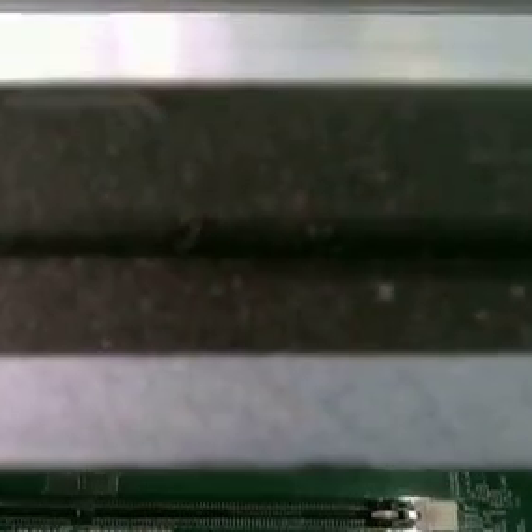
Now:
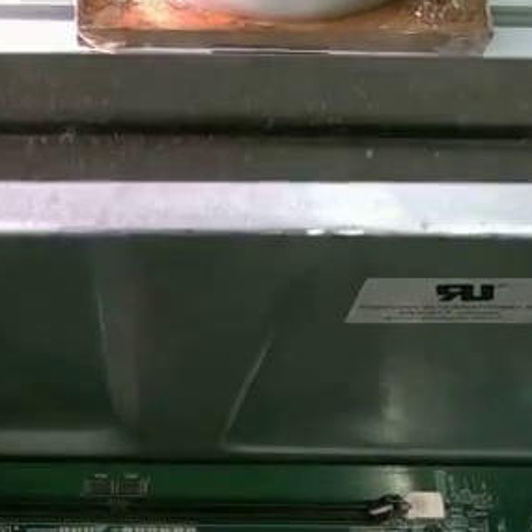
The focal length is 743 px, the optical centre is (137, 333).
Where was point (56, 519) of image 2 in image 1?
[14, 520]
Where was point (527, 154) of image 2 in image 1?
out of view
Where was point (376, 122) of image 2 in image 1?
[403, 234]
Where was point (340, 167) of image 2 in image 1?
[330, 323]
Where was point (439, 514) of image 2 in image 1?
[452, 526]
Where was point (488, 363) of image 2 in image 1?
hidden
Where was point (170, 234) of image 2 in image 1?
out of view
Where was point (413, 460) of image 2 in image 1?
hidden
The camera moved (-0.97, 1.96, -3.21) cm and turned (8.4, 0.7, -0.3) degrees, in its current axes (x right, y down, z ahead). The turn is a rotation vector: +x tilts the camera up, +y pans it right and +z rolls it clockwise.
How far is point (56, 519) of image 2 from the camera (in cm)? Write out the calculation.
In image 1: (14, 520)
Lens distortion: small
Corrected for the turn = (14, 520) rotated by (-8.4, -0.7, 0.3) degrees = (-3, 641)
Parallax in y = 641 - 519 = 122 px
Pixels from centre = 641 - 333 = 308 px
Depth = (focal length × move down - pixels from centre × move ahead) / parallax = (743 × 1.96 - 308 × (-3.21)) / 122 = (1456.28 - (-988.68)) / 122 = 2444.96 / 122 = 20.0 cm
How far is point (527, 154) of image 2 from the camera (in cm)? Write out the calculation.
In image 1: out of view, so can't triangulate
Depth ≈ 6.7 cm
